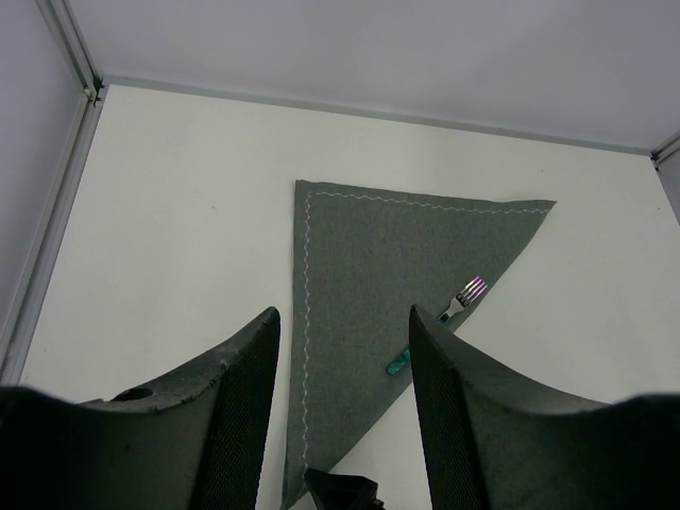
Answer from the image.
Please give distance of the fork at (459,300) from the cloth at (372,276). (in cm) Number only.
14.2

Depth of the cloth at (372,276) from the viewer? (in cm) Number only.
64.5

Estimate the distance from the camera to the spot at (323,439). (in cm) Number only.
52.7

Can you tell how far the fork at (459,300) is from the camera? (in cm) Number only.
65.3

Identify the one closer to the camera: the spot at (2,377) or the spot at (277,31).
spot at (2,377)

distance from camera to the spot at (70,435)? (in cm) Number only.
4.2

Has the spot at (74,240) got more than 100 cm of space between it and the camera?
no

